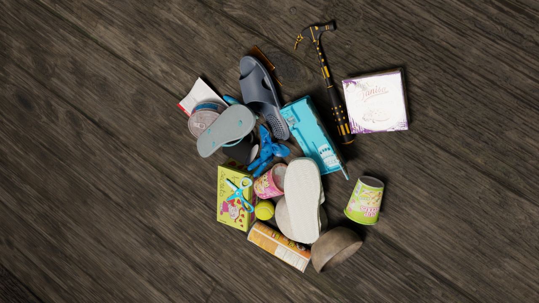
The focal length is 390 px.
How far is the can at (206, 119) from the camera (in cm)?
119.9
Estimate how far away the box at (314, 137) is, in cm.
103.8
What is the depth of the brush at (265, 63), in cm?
108.1
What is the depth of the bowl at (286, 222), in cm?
121.1
